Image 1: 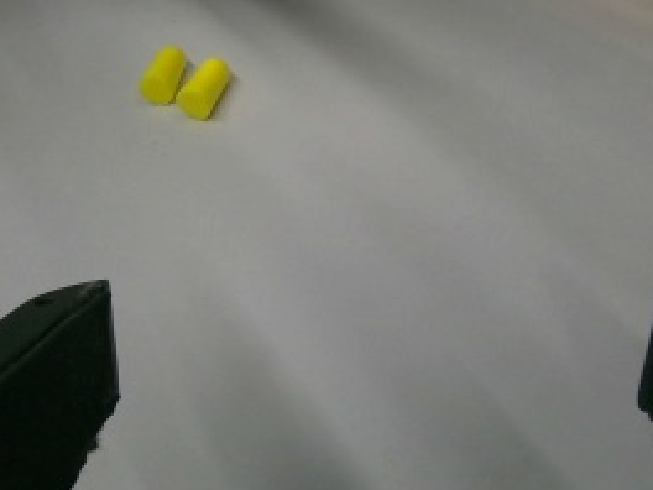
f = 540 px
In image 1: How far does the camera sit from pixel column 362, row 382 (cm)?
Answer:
Roughly 13.2 centimeters from the viewpoint.
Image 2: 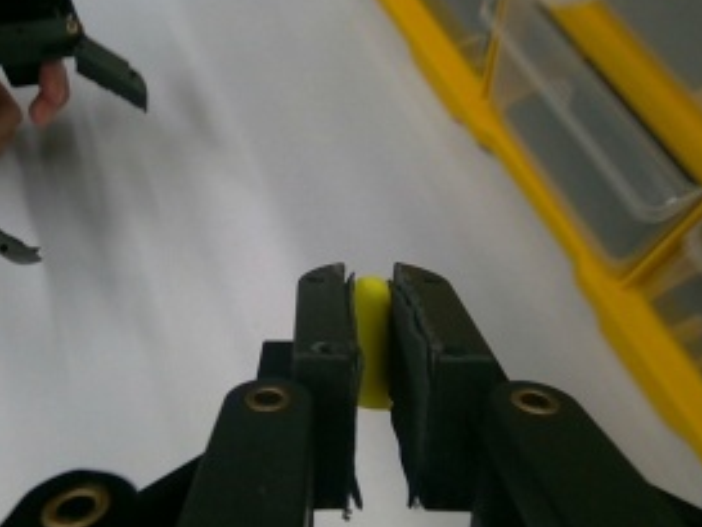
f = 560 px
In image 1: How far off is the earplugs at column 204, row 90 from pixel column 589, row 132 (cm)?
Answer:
Straight line: 12.9 centimeters.
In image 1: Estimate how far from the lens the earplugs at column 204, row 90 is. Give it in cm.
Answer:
I'd say 19.0 centimeters.
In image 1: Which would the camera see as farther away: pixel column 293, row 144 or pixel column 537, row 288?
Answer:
Pixel column 293, row 144 is further away.
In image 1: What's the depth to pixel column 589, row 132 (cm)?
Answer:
I'd estimate 17.2 centimeters.
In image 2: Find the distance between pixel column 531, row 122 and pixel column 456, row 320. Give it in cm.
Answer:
I'd say 20.7 centimeters.
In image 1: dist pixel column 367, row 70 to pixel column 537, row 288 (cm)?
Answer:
~10.4 centimeters
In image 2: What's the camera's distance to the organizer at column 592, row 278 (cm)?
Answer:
I'd say 26.1 centimeters.
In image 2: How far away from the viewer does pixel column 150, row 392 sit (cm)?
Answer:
That's 28.2 centimeters.
